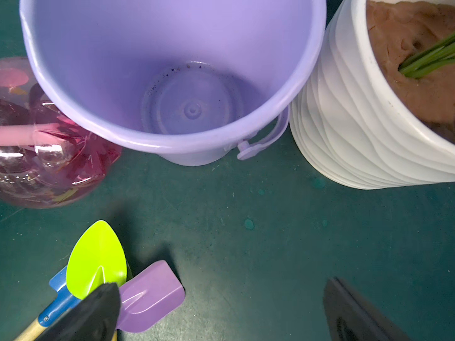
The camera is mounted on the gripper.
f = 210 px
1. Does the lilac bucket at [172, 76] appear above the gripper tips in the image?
Yes
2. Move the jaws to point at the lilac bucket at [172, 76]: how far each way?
6.8 cm left / 7.3 cm up
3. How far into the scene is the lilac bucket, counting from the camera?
32.6 cm
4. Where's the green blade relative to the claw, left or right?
Left
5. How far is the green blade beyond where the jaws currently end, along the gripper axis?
13.1 cm
